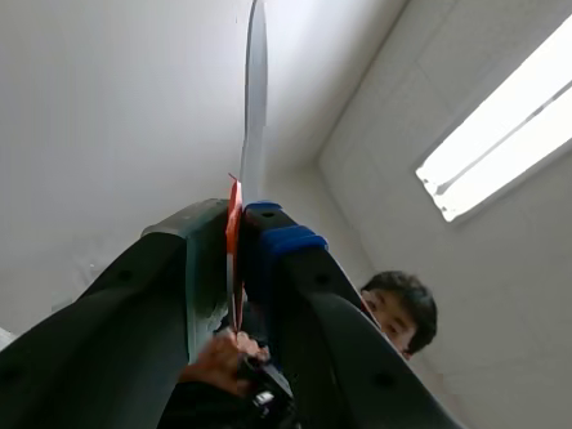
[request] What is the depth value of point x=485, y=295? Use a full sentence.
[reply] The z-distance from the camera to point x=485, y=295 is 2.00 meters.
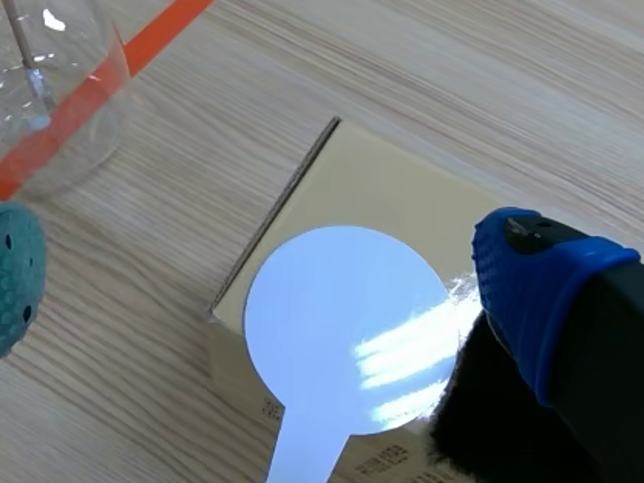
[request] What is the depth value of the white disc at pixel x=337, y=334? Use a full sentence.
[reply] The z-distance from the camera to the white disc at pixel x=337, y=334 is 0.20 meters.
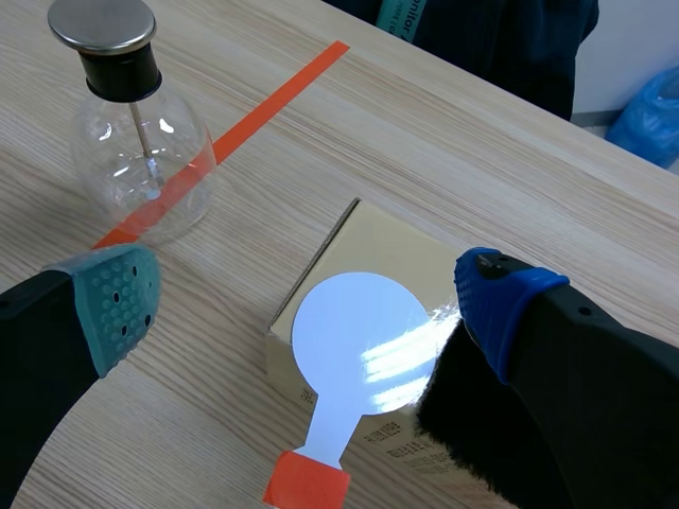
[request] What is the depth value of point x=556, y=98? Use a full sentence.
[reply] The z-distance from the camera to point x=556, y=98 is 0.59 meters.
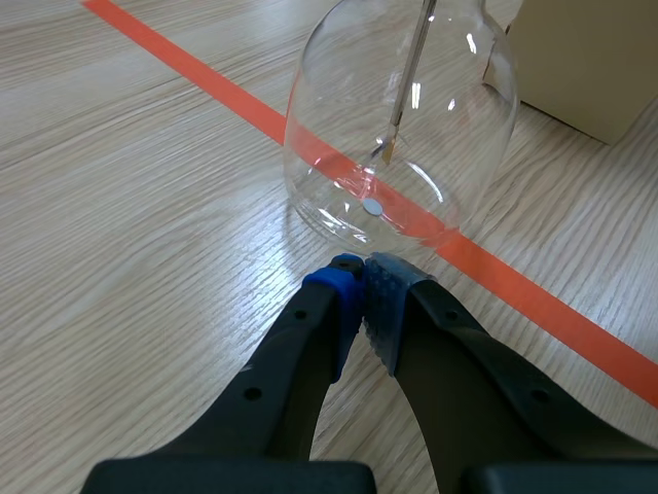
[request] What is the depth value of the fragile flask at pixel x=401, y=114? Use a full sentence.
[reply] The z-distance from the camera to the fragile flask at pixel x=401, y=114 is 0.14 meters.
